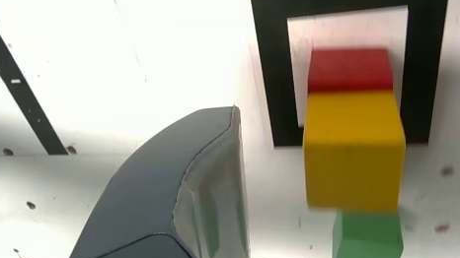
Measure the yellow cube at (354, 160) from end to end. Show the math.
Physical size ≈ 5.5 cm
Endpoints: (354, 93), (354, 211)
Size in pixels = 211 − 93 = 118 px
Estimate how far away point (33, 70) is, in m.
0.266
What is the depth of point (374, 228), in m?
0.257
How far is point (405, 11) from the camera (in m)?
0.195
